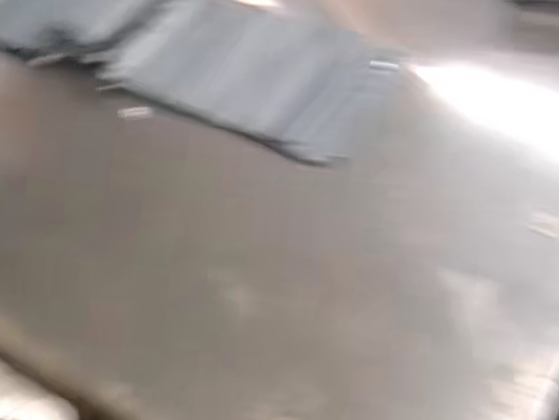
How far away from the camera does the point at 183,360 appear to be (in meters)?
0.82

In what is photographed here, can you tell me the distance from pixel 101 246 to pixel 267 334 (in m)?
0.38

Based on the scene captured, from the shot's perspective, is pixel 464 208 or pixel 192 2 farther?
pixel 192 2

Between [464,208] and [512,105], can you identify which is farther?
[512,105]

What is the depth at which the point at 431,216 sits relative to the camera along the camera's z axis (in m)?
0.96

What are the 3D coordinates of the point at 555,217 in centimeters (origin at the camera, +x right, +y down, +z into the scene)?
(33.1, 0.9, 86.0)

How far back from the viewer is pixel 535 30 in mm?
1077

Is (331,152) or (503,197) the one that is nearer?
(503,197)

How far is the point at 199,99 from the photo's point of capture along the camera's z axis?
1.04 meters

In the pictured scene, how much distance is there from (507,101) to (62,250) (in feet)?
2.39

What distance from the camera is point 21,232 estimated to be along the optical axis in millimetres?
1066

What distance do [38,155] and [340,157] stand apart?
46.9 centimetres

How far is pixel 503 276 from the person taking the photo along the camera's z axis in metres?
0.84

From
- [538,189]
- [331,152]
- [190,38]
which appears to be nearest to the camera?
[538,189]

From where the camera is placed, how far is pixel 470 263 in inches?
34.18

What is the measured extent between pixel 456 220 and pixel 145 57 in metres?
0.53

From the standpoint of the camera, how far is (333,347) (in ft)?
2.56

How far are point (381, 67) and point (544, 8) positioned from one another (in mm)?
259

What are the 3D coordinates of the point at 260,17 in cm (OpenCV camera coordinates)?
(-3.2, -32.0, 117.8)

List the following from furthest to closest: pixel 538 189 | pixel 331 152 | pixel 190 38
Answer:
pixel 190 38 > pixel 331 152 > pixel 538 189

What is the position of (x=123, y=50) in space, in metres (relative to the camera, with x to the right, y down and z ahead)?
(-0.245, -0.250, 1.105)

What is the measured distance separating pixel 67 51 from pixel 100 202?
0.24 m

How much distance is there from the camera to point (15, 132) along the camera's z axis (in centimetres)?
108.0
